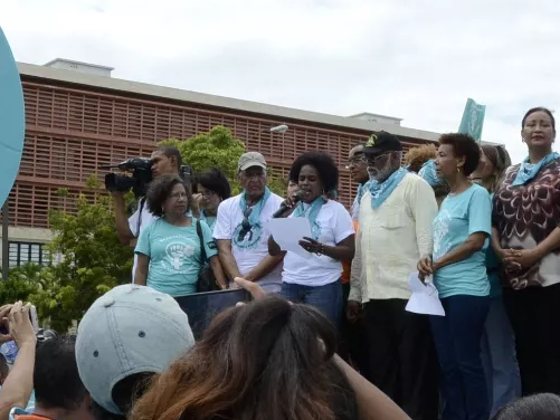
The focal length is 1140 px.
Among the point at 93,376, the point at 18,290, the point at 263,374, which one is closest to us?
the point at 263,374

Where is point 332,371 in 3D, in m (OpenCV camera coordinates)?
(0.10, 0.32, 2.23)

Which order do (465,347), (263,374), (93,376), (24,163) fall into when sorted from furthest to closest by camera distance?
(24,163), (465,347), (93,376), (263,374)

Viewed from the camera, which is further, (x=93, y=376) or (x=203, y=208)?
(x=203, y=208)

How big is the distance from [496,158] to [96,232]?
979 inches

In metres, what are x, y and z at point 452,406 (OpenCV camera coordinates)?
(1.10, 1.26, 7.28)

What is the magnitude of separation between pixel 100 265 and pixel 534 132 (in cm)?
2645

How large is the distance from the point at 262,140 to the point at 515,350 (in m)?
65.1

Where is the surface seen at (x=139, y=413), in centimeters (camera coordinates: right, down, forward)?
(-21, 30, 170)

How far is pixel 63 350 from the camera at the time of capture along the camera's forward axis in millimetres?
4074

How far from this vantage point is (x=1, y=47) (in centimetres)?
246

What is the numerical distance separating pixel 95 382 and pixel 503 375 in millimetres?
4897

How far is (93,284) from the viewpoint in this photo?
32415mm

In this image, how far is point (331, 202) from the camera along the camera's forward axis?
8.26 metres

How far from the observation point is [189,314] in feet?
15.0

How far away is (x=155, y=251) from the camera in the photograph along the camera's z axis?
8.49 meters

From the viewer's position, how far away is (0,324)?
431 centimetres

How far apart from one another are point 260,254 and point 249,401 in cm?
698

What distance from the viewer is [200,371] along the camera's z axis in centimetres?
168

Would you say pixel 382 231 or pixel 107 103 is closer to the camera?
pixel 382 231

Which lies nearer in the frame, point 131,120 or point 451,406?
point 451,406

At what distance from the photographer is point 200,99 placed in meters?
69.3

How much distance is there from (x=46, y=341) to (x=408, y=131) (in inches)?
3002
